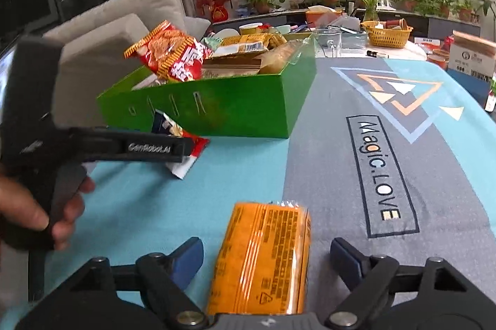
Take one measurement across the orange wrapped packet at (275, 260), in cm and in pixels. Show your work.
Physical size ≈ 4.1 cm
Endpoints: (218, 255), (307, 264)
Size in pixels = √((307 − 218)² + (264 − 255)²) = 89 px
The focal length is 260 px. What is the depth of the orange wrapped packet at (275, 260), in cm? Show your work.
Depth = focal length × physical size ÷ size in pixels = 260 × 4.1 ÷ 89 = 12.0 cm
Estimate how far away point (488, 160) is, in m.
0.184
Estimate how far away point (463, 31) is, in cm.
161.6
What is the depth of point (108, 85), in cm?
52.3
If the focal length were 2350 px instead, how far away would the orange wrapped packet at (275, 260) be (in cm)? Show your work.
Depth = focal length × physical size ÷ size in pixels = 2350 × 4.1 ÷ 89 = 108.3 cm
